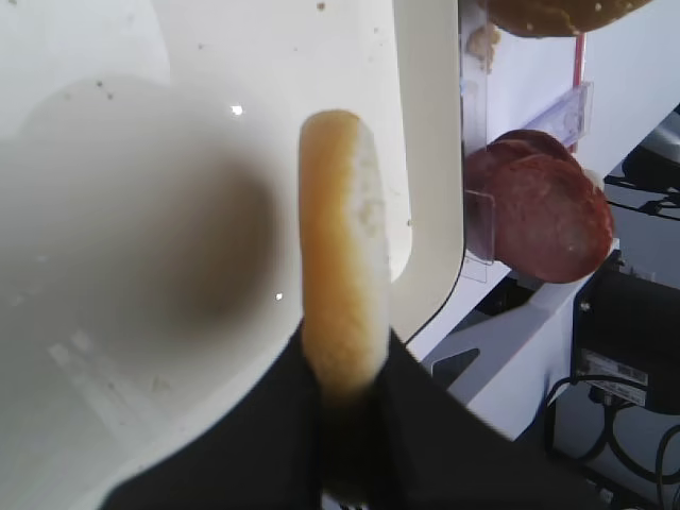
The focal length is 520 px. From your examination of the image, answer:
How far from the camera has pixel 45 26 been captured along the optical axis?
0.399ft

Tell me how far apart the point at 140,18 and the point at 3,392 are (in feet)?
0.339

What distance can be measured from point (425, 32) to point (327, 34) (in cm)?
4.4

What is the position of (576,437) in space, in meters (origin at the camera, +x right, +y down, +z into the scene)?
(0.220, 0.193, 0.490)

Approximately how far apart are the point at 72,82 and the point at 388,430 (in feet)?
0.369

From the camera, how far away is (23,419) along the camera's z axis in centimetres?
14.1

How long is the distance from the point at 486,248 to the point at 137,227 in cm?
16.8

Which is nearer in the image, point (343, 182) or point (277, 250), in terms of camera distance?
point (343, 182)

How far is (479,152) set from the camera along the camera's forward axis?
0.750 feet

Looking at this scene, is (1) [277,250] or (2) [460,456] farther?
(1) [277,250]

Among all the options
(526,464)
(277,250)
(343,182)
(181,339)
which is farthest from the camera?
(277,250)

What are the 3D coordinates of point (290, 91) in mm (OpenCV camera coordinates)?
(-17, -47, 178)

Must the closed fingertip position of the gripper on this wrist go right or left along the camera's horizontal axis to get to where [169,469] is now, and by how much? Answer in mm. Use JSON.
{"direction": "left", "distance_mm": 21}

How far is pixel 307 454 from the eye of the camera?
0.065 metres

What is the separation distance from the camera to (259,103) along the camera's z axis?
0.170 meters

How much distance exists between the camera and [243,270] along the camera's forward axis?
18.4 cm

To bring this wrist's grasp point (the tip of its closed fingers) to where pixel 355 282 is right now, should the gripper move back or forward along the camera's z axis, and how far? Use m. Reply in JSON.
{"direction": "back", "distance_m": 0.033}

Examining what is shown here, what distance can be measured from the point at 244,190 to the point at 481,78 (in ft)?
0.360

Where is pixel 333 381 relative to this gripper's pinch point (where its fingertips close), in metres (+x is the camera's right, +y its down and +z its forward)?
(-0.002, -0.002, -0.031)

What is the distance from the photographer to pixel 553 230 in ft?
0.740

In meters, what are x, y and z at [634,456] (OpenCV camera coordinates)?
(0.251, 0.193, 0.448)

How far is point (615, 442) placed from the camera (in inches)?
18.02

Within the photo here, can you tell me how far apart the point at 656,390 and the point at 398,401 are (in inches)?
14.93

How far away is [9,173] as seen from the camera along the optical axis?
4.87 inches

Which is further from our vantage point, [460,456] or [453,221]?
[453,221]

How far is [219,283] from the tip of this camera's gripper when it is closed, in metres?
0.071

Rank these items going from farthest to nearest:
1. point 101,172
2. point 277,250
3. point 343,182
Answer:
point 277,250 → point 101,172 → point 343,182
